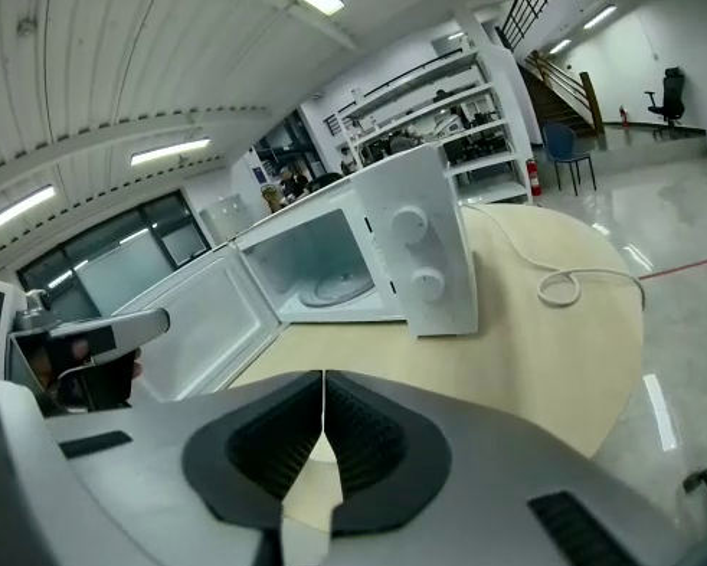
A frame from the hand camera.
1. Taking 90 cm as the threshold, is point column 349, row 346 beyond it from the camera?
No.
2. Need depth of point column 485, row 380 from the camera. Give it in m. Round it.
0.24 m.
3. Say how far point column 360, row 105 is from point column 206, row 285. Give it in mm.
2985 mm.
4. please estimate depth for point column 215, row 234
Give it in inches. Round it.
153 in.
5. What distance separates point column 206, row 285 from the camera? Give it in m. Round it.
0.39 m.
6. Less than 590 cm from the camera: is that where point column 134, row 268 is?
Yes.
